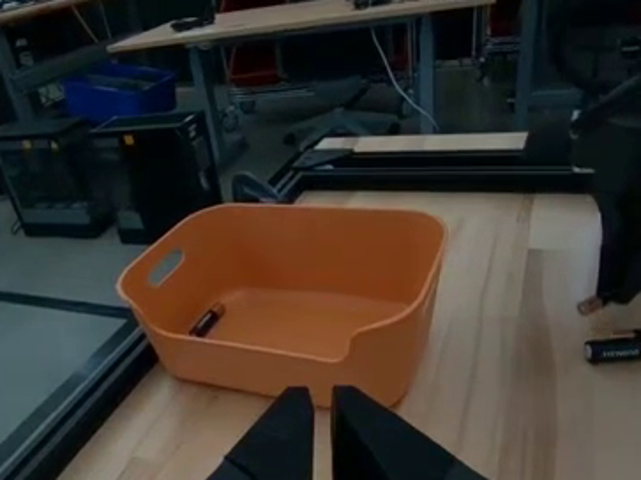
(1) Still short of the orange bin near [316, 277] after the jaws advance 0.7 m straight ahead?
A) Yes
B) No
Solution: B) No
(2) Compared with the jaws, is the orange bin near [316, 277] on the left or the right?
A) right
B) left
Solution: A) right
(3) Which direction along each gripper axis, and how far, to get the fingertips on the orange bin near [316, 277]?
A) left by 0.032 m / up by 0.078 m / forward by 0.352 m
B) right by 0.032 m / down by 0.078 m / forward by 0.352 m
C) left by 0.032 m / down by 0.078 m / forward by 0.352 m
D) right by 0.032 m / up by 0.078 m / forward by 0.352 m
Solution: B) right by 0.032 m / down by 0.078 m / forward by 0.352 m
